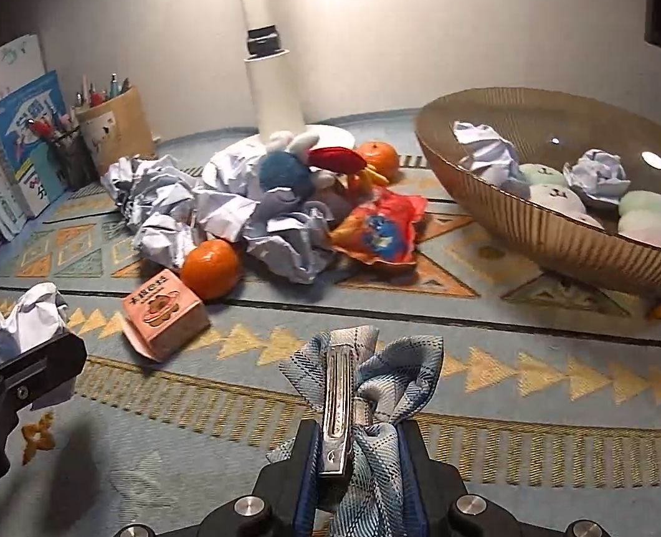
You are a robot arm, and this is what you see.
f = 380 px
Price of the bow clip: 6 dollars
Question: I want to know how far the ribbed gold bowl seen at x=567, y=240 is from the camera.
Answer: Roughly 5.9 inches.

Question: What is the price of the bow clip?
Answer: The bow clip costs 6 dollars.

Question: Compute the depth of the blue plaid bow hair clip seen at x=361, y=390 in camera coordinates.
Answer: Roughly 4.8 inches.

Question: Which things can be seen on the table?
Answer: The table has crumpled papers, orange fruits, a small box, a red packet, soft toys, a ribbed bowl, pen holders and a bow clip held by a gripper.

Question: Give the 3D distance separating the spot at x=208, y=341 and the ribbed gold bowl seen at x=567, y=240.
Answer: Roughly 7.9 inches.

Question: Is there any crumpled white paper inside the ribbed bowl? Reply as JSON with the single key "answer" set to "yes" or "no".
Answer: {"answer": "yes"}

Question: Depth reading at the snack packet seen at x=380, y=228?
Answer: Roughly 9.2 inches.

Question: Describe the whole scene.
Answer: A gripper holds a blue patterned bow with a metal clip above a table covered with a patterned cloth. Behind it are crumpled white papers, orange fruits, a small pinkish box, a red packet and a colorful plush toy. A ribbed brownish bowl stands on the right, and pens in holders are at the back left.

